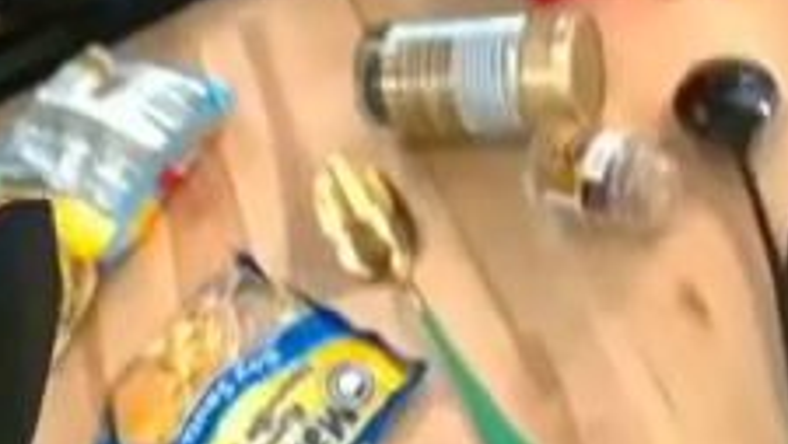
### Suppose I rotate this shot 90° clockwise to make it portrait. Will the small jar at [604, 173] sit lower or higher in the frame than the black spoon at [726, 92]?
higher

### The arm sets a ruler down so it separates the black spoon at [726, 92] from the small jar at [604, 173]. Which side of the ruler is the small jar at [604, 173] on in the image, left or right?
left

